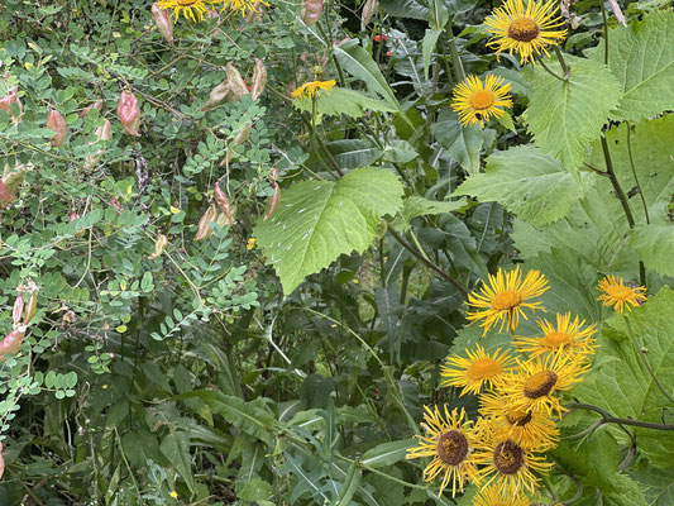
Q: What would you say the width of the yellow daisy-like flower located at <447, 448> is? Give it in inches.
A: Approximately 3.1 in.
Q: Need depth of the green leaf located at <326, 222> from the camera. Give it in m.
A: Approximately 1.336 m.
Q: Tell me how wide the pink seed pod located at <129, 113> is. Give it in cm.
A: Approximately 2.3 cm.
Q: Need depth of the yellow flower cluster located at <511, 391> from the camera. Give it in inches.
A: Approximately 41.6 in.
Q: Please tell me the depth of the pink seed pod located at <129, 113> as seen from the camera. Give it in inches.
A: Approximately 51.6 in.
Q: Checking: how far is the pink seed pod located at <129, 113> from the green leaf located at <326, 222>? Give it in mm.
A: Approximately 235 mm.
